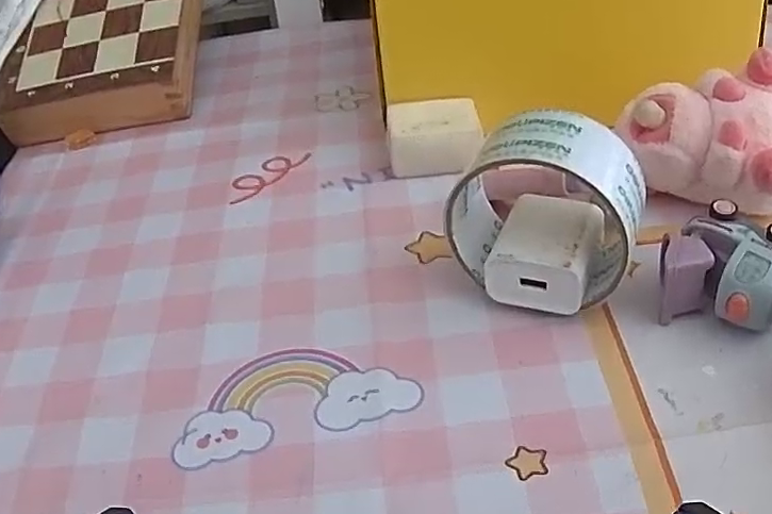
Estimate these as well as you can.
- will need to grip the white socket block at <546, 246>, how wide is it
Measure in centimetres. Roughly is fine. Tell me briefly.
- 4 cm
- Distance of the white socket block at <546, 246> relative to the white tape roll at <558, 141>? Measure in centimetres. Roughly is fine. Answer in a sentence.
- The distance is about 5 cm.
